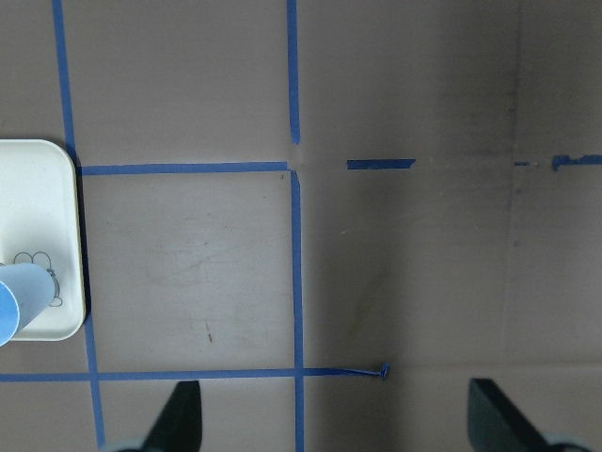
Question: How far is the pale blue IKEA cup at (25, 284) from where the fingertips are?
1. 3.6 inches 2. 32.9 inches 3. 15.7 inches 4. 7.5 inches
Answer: 3. 15.7 inches

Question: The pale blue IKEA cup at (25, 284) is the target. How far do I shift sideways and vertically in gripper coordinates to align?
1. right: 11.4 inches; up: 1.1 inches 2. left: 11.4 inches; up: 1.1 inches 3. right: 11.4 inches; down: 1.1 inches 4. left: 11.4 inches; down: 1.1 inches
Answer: 4. left: 11.4 inches; down: 1.1 inches

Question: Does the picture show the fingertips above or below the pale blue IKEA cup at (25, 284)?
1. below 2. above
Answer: 1. below

